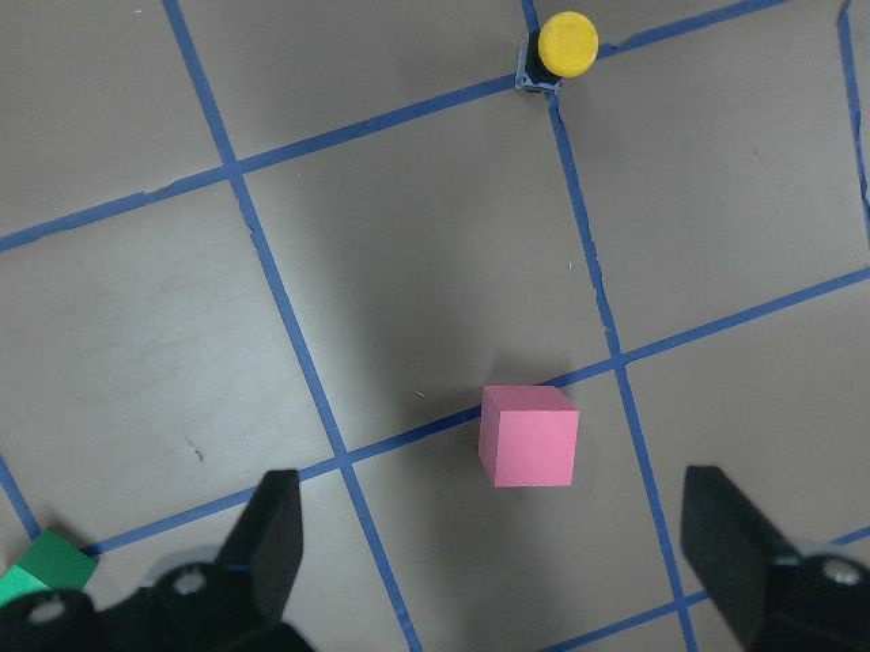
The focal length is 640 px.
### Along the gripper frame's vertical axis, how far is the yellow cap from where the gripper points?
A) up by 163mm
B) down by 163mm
A)

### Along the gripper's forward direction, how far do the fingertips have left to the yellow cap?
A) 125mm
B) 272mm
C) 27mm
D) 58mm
B)

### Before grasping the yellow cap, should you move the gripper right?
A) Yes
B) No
A)

